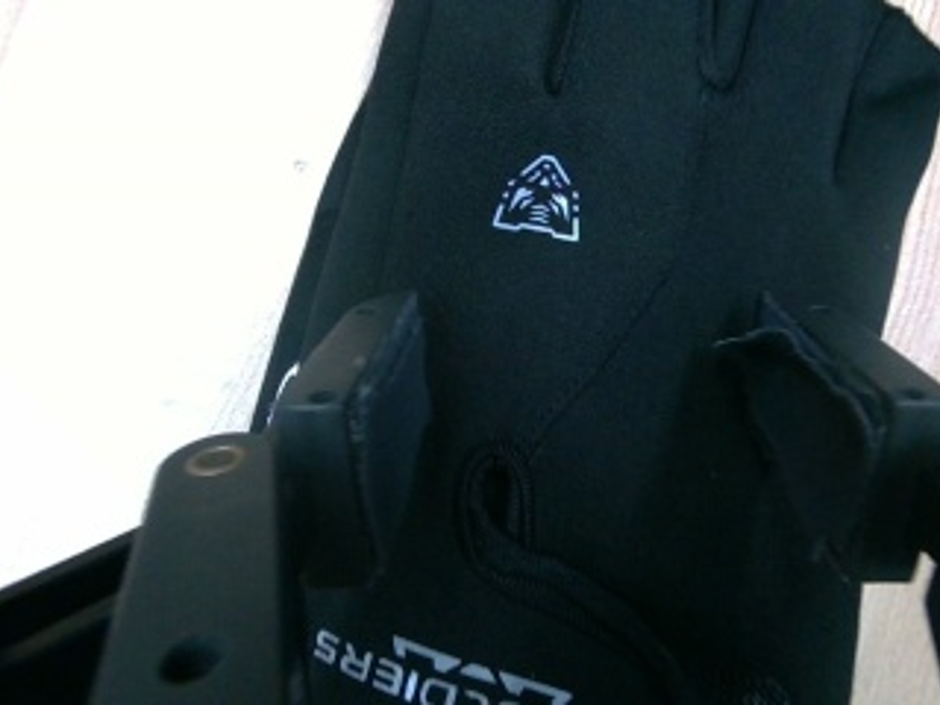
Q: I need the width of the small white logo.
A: roughly 1.1 cm
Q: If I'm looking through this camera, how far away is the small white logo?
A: roughly 9.6 cm
